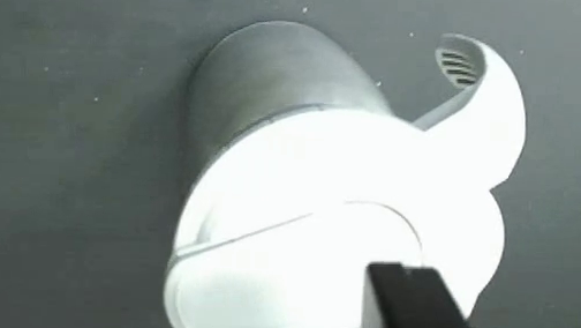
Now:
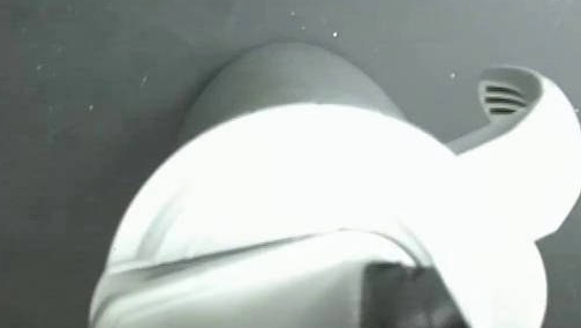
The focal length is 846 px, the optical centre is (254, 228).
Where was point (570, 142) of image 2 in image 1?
[513, 109]
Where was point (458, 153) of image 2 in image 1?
[424, 129]
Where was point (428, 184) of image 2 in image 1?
[406, 162]
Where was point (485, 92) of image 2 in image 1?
[442, 57]
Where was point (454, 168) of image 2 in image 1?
[423, 145]
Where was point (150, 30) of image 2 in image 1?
[141, 24]
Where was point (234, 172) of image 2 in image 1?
[262, 170]
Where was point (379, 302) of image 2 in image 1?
on the gripper
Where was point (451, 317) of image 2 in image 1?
on the gripper
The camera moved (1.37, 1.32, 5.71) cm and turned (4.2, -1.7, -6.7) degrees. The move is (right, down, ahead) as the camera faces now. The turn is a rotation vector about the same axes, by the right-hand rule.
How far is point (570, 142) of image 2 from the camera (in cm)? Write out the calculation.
In image 1: (513, 109)
Lens distortion: small
Corrected for the turn = (513, 109) rotated by (-4.2, 1.7, 6.7) degrees = (548, 203)
Shift in y = 203 − 142 = 61 px
Pixels from centre = 203 − 228 = -25 px
Depth = (focal length × move down − pixels from centre × move ahead) / shift = (846 × 1.32 − (-25) × 5.71) / 61 = (1116.72 − (-142.75)) / 61 = 1259.47 / 61 = 20.6 cm
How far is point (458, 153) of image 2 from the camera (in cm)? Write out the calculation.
In image 1: (424, 129)
Lens distortion: small
Corrected for the turn = (424, 129) rotated by (-4.2, 1.7, 6.7) degrees = (456, 213)
Shift in y = 213 − 153 = 60 px
Pixels from centre = 213 − 228 = -15 px
Depth = (focal length × move down − pixels from centre × move ahead) / shift = (846 × 1.32 − (-15) × 5.71) / 60 = (1116.72 − (-85.65)) / 60 = 1202.37 / 60 = 20.0 cm
